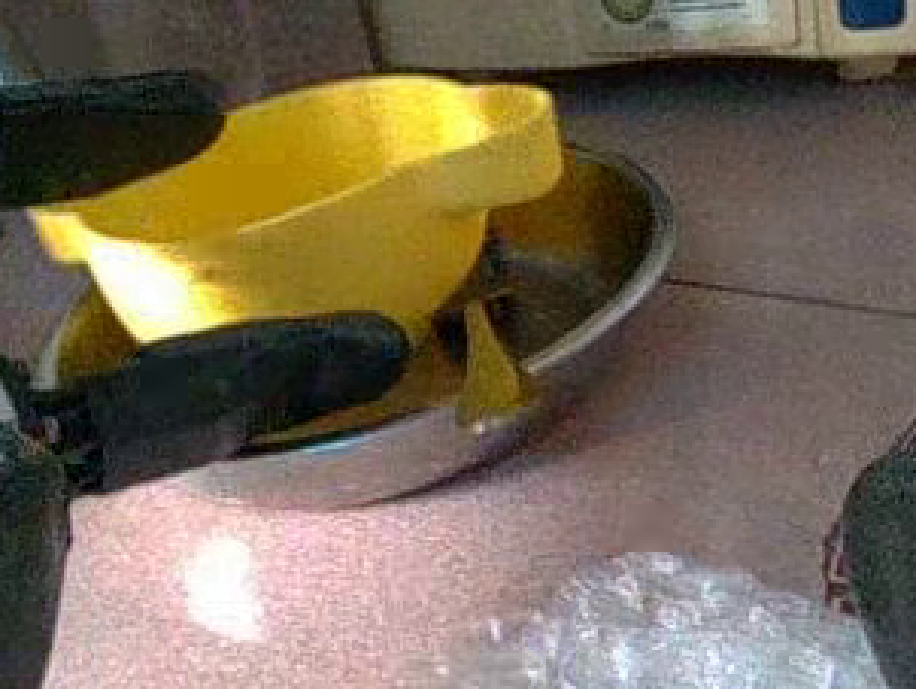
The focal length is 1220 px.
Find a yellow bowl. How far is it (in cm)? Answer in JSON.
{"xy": [344, 195], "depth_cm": 26.6}
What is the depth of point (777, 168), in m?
0.358
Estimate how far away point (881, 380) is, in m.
0.261
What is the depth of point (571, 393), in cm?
27.3
